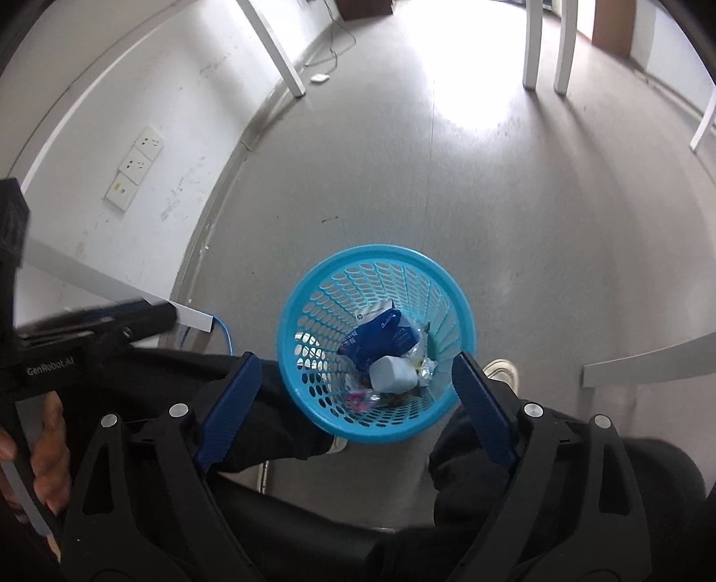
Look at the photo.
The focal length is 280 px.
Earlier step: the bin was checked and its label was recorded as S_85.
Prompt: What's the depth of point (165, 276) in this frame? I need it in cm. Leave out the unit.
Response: 71.2

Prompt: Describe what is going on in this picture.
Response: A person wearing dark trousers has a plastic basket of rubbish on the floor between their legs, with a gripper's jaws in the foreground. Wrappers and other bits of waste are lying in the bottom of the basket. Around it are a smooth floor, a wall with sockets and several furniture legs.

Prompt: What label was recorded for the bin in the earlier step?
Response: The label recorded for the bin was S_85.

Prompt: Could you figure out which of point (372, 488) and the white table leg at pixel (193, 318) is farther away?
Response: white table leg at pixel (193, 318)

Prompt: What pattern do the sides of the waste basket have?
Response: Rows of small holes

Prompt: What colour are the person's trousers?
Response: The trousers are black.

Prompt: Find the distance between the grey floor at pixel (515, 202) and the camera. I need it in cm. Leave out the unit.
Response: 58.5

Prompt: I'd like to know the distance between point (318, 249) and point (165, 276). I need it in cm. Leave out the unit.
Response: 51.5

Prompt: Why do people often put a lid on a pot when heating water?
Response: A lid keeps the heat in, so the water boils faster.

